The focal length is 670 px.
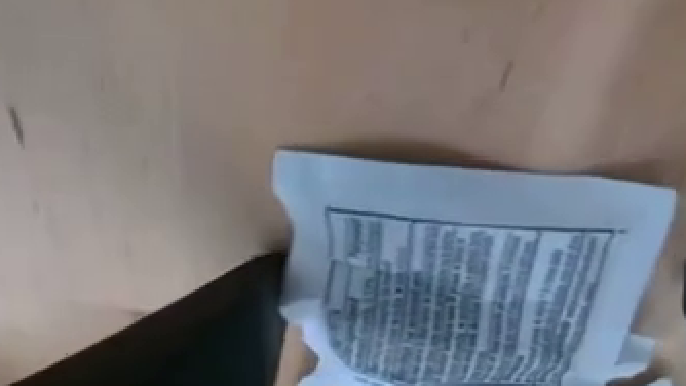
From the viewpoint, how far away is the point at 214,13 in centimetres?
7.6

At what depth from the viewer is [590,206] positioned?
0.091 meters

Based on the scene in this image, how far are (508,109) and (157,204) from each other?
52 millimetres

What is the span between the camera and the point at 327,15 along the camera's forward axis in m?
0.075

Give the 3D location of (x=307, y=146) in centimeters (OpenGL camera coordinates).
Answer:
(-0.4, 0.6, -8.9)

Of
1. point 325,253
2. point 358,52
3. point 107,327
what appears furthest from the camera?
point 107,327

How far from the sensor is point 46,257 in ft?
0.364

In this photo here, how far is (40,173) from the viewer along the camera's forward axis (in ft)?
0.320

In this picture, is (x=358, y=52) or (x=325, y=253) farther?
(x=325, y=253)

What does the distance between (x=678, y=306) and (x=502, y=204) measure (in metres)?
0.042

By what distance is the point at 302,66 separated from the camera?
3.15 inches

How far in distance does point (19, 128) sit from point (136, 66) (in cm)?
2.0

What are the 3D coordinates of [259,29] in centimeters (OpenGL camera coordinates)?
(-0.9, 1.9, -7.7)

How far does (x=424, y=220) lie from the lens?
0.095 m

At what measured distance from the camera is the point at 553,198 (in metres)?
0.090

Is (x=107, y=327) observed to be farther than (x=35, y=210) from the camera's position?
Yes

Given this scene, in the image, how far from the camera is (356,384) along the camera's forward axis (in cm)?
12.6

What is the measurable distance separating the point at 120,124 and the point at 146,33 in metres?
0.015

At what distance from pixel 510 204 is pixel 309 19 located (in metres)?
0.038

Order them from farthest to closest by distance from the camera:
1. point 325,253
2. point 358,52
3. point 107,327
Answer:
point 107,327 > point 325,253 > point 358,52

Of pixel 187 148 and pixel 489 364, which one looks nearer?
pixel 187 148

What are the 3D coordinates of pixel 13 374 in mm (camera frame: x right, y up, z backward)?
(-63, -35, -139)

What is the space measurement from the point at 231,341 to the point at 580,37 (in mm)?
56
